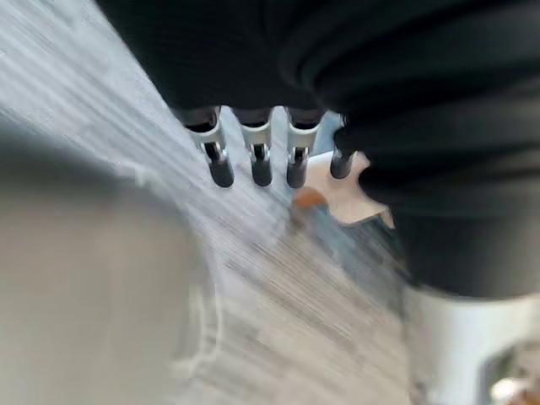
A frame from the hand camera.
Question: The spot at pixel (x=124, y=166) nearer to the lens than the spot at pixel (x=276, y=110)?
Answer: yes

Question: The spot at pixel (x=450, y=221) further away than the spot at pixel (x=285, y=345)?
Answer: no

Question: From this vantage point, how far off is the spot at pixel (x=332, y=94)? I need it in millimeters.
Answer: 65 mm

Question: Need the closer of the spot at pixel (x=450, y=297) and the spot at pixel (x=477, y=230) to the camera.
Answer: the spot at pixel (x=477, y=230)

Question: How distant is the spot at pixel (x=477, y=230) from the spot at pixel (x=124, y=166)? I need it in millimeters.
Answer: 486 mm

